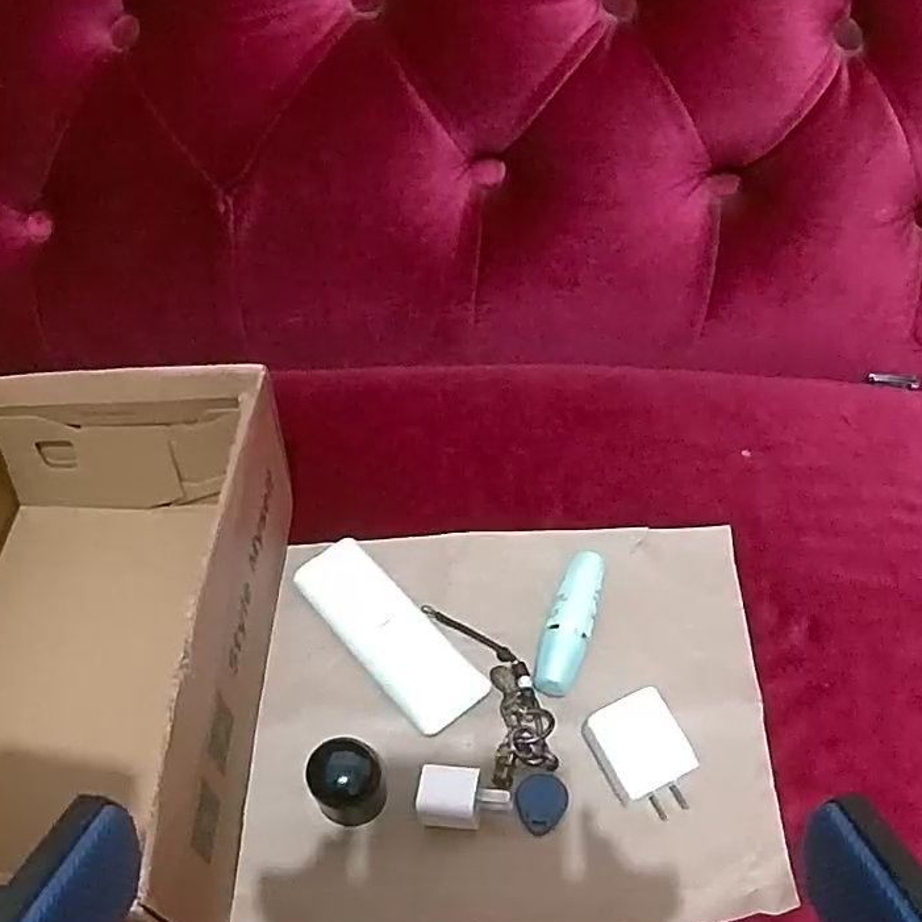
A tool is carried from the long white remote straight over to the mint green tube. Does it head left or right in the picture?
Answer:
right
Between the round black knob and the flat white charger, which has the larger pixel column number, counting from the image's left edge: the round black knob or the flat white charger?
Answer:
the flat white charger
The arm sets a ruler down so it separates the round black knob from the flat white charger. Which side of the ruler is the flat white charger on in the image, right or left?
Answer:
right
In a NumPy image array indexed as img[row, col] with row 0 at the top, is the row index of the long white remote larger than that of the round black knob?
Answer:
no
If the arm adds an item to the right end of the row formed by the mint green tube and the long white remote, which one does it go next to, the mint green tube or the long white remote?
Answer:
the mint green tube
